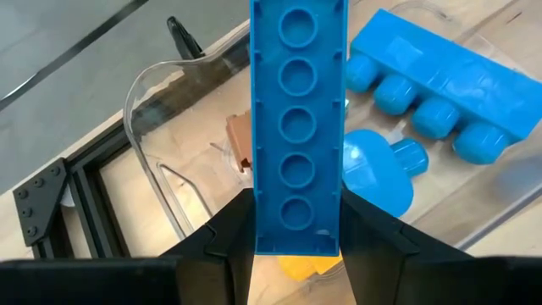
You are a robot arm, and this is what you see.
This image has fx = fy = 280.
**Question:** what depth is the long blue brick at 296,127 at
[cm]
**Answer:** around 9.6 cm

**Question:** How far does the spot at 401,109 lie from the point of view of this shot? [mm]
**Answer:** around 196 mm

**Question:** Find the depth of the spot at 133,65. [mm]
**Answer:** around 1479 mm

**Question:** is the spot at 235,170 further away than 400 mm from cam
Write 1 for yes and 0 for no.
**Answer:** 0

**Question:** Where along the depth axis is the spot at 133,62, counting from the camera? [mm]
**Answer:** around 1486 mm

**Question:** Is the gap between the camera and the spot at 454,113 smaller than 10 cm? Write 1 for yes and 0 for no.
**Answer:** 0

